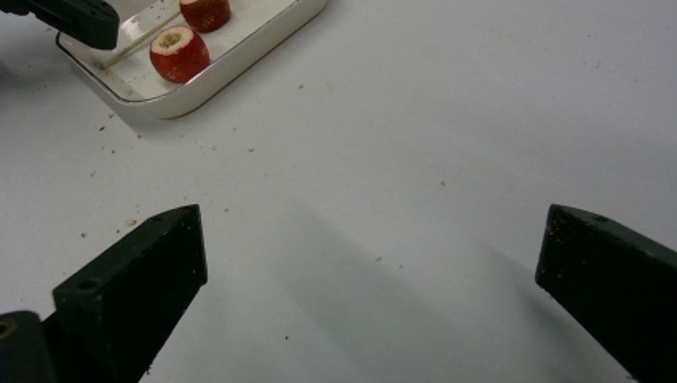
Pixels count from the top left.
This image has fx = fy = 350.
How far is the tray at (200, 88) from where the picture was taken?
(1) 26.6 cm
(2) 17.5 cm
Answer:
2
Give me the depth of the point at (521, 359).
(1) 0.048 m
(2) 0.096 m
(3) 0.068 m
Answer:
2
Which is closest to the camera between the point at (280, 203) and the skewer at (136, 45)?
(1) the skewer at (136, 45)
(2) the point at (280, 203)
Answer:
2
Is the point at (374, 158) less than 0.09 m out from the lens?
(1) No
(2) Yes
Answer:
1
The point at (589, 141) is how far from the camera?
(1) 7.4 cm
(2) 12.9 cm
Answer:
2
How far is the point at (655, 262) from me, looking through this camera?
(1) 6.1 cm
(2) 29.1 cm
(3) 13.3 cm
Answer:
1
